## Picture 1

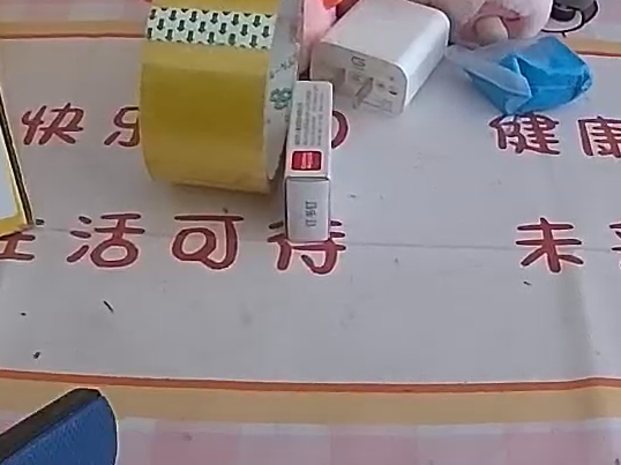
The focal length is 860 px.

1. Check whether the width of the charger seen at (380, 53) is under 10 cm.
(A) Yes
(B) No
A
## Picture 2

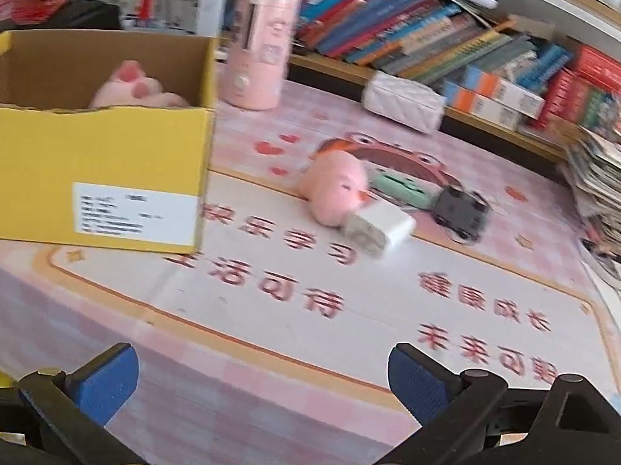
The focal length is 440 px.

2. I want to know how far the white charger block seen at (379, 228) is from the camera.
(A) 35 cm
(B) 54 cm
A
